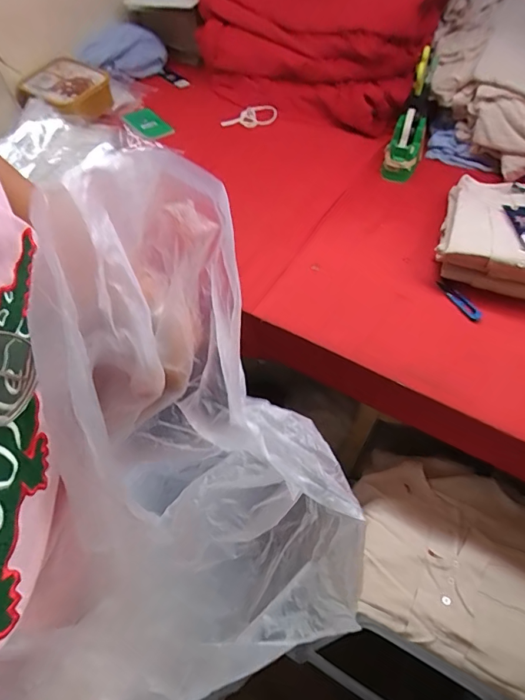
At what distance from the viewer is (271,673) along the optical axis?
1.140 meters

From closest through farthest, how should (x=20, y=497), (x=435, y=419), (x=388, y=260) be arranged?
(x=20, y=497)
(x=435, y=419)
(x=388, y=260)

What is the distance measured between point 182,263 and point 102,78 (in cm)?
107.4

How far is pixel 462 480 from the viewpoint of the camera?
74.3cm

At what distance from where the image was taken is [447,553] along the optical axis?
0.675 metres

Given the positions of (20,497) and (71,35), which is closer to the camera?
(20,497)

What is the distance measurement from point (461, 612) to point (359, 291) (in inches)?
21.79

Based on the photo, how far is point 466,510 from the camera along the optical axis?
0.717 m

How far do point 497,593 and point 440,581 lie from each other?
82 mm

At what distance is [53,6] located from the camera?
1.063m

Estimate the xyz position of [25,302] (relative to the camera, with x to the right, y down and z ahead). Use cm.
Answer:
(-13.1, -2.6, 23.7)

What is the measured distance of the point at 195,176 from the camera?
26.0 cm

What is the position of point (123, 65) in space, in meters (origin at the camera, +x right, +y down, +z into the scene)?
(-0.393, -0.805, 1.218)

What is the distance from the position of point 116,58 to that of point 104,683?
143.4cm

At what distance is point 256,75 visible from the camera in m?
1.201

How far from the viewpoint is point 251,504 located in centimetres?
29.5

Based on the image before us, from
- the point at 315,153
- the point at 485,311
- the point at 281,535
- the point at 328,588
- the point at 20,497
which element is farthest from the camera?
the point at 315,153

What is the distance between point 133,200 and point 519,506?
78.5 centimetres

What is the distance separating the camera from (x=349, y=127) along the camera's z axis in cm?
114.6

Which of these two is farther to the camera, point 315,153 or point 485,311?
point 315,153

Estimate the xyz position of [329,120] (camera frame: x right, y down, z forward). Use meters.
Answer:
(0.179, -0.610, 1.149)

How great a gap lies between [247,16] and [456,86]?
0.572 metres

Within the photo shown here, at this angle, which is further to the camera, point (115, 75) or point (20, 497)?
point (115, 75)
